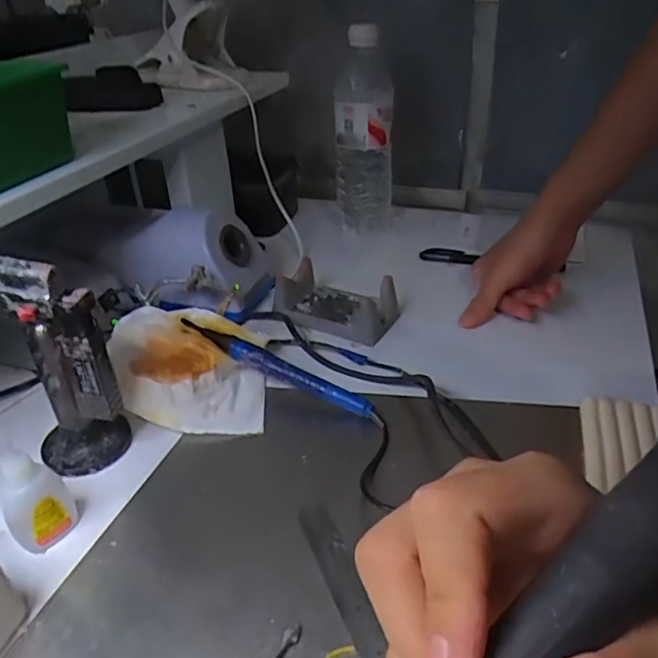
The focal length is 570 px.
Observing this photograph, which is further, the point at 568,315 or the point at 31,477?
the point at 568,315

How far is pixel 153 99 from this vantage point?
617 millimetres

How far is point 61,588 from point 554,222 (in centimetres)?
46.8

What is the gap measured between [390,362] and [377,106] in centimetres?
35.5

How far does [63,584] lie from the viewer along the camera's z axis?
1.066 feet

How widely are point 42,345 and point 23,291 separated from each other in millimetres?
38

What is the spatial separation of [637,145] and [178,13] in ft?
1.78

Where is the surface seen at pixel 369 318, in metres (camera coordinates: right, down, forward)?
(0.036, -0.009, 0.517)

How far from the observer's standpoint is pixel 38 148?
408 millimetres

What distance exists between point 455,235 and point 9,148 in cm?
52.5

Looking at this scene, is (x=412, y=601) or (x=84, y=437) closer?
(x=412, y=601)

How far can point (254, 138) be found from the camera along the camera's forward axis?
67.2 cm

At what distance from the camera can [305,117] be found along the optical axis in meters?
0.96

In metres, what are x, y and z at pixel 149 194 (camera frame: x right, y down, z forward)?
(-0.196, -0.147, 0.625)

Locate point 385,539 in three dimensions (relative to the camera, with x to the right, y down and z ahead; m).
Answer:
(0.016, 0.059, 0.161)

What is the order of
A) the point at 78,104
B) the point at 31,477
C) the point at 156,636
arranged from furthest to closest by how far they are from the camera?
the point at 78,104, the point at 31,477, the point at 156,636

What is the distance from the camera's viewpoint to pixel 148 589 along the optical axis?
0.32 m

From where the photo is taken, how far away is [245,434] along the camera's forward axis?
1.373ft

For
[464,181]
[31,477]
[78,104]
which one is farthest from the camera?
[464,181]

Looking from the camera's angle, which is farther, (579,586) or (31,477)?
(31,477)

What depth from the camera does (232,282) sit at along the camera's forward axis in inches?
21.44

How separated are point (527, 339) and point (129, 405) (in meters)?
0.34

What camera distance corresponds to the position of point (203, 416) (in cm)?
43.1
